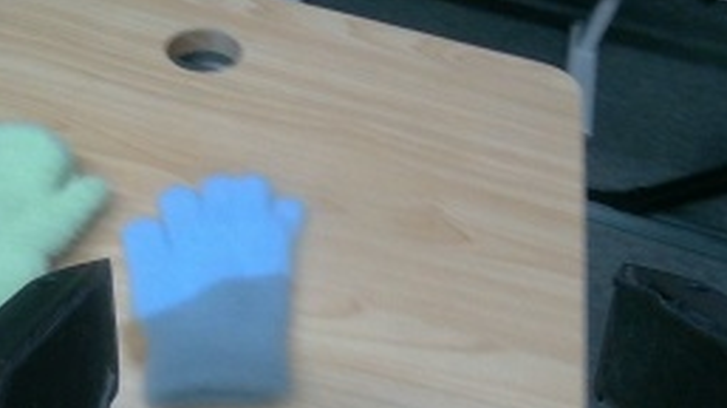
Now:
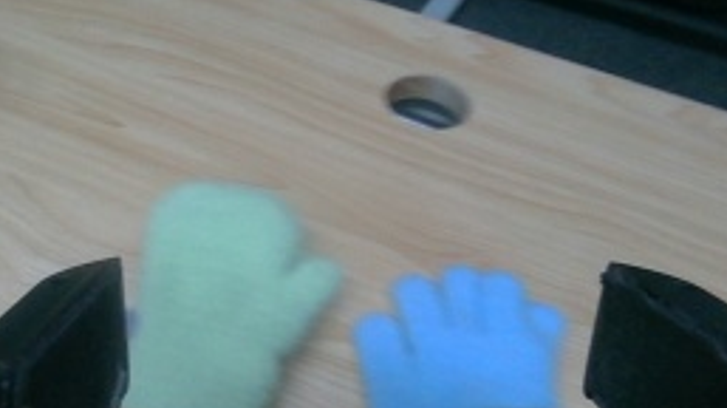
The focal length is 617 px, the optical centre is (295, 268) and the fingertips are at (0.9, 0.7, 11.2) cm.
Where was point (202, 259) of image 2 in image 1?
out of view
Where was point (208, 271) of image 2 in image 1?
out of view
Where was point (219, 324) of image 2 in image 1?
out of view
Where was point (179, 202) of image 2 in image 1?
out of view
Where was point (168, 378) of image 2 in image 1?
out of view
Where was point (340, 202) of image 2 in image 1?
[117, 136]
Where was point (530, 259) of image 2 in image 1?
[284, 167]
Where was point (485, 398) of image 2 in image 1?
[229, 271]
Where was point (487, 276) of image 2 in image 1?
[241, 181]
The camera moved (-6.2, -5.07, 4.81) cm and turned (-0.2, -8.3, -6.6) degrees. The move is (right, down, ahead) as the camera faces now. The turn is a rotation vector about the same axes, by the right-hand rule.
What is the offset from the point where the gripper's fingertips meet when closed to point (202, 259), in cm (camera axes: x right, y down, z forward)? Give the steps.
In image 1: out of view, so can't triangulate
Estimated depth ~ 25.5 cm
Right of the camera = (x - centre x) * depth / focal length = (202 - 295) * 25.5 / 617 = -3.8 cm
Down from the camera = (y - centre y) * depth / focal length = (259 - 268) * 25.5 / 617 = -0.4 cm
Offset = (right, down, depth) - fingertips = (-3.8, -0.4, 25.5) - (0.9, 0.7, 11.2) = (-4.7, -1.1, 14.3) cm
Between the fingers? no
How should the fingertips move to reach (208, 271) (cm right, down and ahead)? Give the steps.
In image 1: out of view, so can't triangulate
Estimated depth ~ 25.2 cm
Right of the camera = (x - centre x) * depth / focal length = (208 - 295) * 25.2 / 617 = -3.6 cm
Down from the camera = (y - centre y) * depth / focal length = (271 - 268) * 25.2 / 617 = 0.1 cm
Offset = (right, down, depth) - fingertips = (-3.6, 0.1, 25.2) - (0.9, 0.7, 11.2) = (-4.5, -0.6, 14.0) cm
Between the fingers? no
